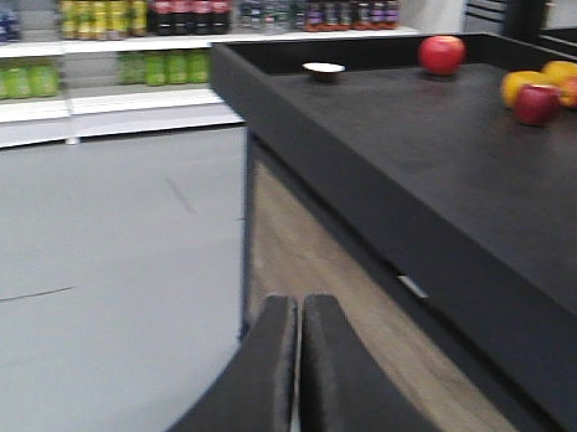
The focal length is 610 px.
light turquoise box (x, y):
can't see any light turquoise box
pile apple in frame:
yes
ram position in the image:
no ram visible
